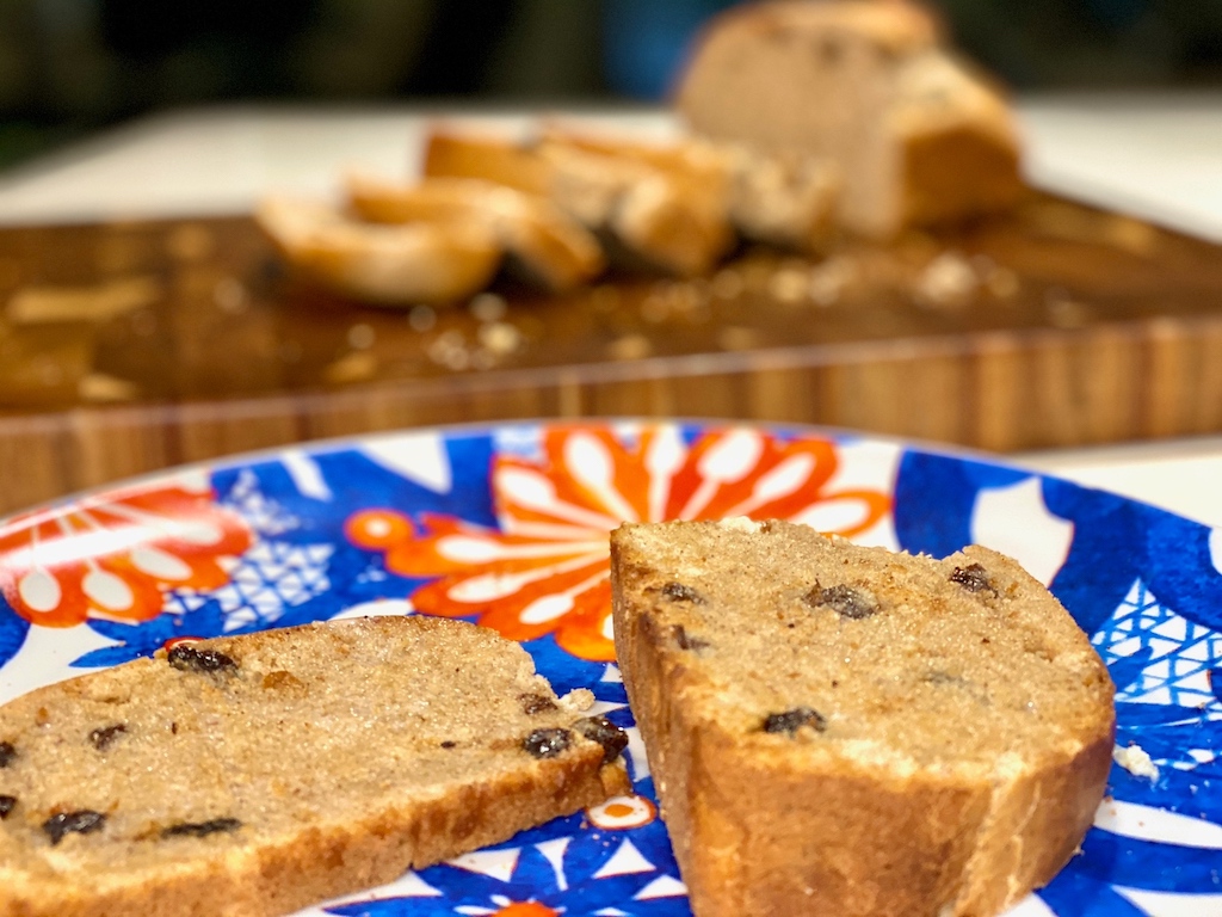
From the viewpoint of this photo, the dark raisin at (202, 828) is 34.1 centimeters away.
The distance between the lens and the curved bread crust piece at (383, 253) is 59.0 centimeters.
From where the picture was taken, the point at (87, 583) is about 40.5 centimeters away.
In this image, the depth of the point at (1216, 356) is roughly 55.4 centimeters.
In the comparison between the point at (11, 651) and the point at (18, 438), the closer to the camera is the point at (11, 651).
